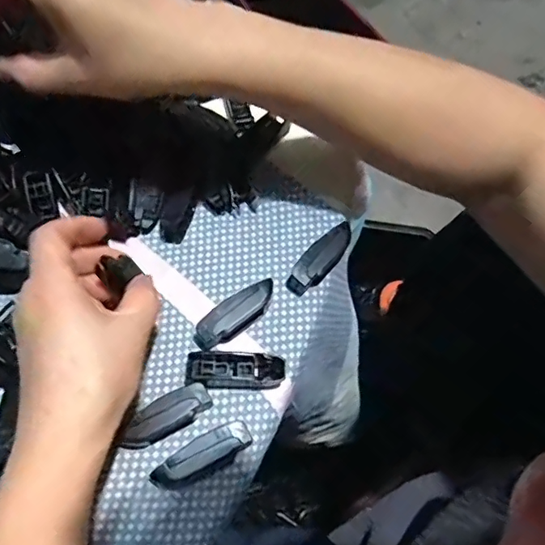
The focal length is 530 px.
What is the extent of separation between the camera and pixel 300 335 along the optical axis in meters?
0.321

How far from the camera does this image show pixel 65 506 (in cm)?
21.7

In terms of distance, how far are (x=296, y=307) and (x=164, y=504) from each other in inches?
5.33

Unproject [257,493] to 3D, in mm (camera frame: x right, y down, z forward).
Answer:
(-25, 348, 830)

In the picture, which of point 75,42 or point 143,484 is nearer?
point 75,42

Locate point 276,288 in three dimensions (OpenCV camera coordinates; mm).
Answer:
(2, 10, 335)

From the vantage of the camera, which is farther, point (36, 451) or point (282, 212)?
point (282, 212)

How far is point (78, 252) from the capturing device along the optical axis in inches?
11.67

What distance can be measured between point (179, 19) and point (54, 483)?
21.8cm

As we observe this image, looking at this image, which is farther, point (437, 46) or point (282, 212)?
point (437, 46)

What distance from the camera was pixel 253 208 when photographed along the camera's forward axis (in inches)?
14.27

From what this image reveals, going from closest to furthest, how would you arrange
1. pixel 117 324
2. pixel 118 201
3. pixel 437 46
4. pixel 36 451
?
pixel 36 451 < pixel 117 324 < pixel 118 201 < pixel 437 46

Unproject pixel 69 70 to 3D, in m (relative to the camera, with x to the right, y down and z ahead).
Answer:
(-0.099, -0.098, 0.256)

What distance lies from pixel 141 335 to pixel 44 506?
0.087 metres

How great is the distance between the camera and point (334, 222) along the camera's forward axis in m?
0.359

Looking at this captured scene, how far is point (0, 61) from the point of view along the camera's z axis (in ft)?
0.882

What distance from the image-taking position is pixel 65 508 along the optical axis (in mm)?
216

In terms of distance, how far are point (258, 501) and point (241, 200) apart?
62.0 cm

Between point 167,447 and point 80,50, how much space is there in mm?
208

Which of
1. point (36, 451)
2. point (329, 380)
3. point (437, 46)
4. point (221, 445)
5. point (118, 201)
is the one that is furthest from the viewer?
point (437, 46)

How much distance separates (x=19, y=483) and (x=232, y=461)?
11.2 centimetres

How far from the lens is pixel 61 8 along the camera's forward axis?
9.20 inches

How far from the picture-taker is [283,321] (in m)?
0.326
